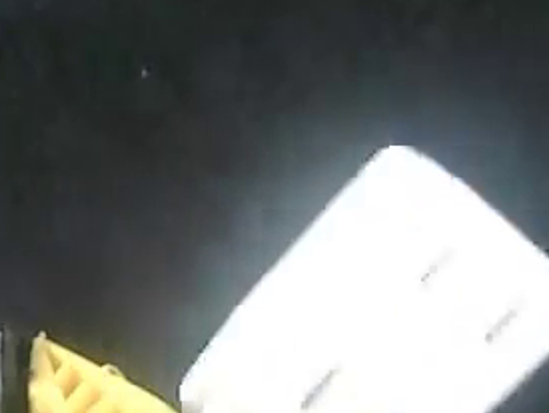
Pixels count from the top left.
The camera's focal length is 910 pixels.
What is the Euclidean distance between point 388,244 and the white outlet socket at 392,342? 1.2 centimeters
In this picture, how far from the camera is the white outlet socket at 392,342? 12.0 centimeters
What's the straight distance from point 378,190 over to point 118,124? 3.6 centimeters
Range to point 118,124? 12.5 centimeters
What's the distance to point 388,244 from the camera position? 12.1 centimeters
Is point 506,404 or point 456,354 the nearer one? point 456,354
